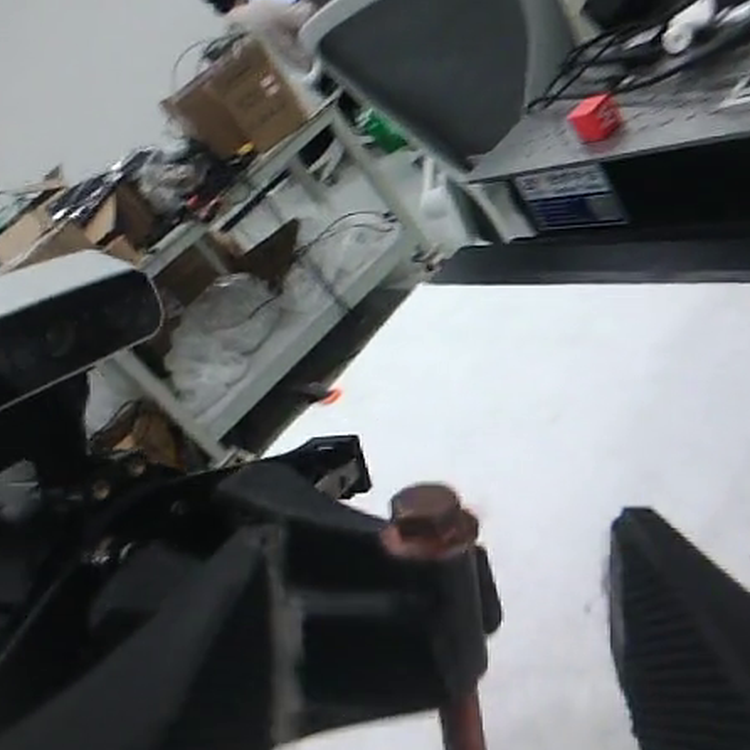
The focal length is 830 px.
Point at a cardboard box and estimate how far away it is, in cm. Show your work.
Position in the image: (239, 101)
Endpoints: (198, 139), (281, 76)
Size in the image = sqrt((281 - 198)**2 + (139 - 76)**2) = 104 px
Actual size ~ 26.5 cm
Depth = focal length * actual size / size in the image = 830 * 26.5 / 104 = 211.5 cm
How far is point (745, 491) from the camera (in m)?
0.44
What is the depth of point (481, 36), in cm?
110.8
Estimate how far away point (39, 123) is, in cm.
325.7
